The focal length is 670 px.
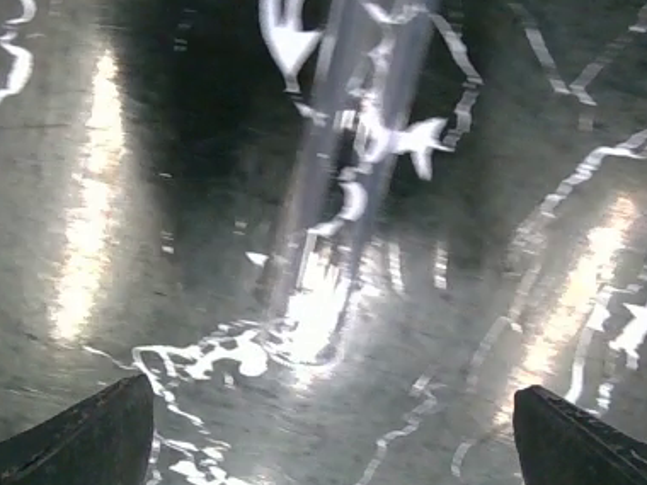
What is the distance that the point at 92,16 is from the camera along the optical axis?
144 mm

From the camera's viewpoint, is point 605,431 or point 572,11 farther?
point 572,11

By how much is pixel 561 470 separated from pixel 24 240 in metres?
0.13

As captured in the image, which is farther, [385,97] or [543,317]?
[543,317]

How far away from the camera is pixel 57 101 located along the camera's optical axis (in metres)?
0.15

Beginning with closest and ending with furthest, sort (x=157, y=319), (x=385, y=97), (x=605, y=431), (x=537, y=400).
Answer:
(x=605, y=431) → (x=537, y=400) → (x=385, y=97) → (x=157, y=319)

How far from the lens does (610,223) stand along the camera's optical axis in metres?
0.17

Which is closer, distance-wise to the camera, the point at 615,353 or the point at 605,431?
the point at 605,431

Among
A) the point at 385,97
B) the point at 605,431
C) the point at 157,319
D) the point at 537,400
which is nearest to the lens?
the point at 605,431

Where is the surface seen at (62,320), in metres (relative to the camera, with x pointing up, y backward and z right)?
(-0.021, -0.174, -0.068)

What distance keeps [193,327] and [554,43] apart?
11.2 cm

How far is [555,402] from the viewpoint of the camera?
4.91 inches

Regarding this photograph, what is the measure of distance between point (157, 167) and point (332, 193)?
1.64 inches

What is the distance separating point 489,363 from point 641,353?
0.05 m

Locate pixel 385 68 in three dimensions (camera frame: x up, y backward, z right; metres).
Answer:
(0.038, -0.152, 0.014)

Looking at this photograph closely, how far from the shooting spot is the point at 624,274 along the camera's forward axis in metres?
0.18

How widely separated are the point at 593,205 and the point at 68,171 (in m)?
0.13

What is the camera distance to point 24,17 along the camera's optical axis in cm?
14.4

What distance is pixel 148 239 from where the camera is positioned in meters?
0.17

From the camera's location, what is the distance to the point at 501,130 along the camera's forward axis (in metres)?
0.16

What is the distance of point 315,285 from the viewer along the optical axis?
0.570 ft

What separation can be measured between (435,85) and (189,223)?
0.218ft

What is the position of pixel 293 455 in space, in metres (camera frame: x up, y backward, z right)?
(-0.065, -0.198, -0.009)
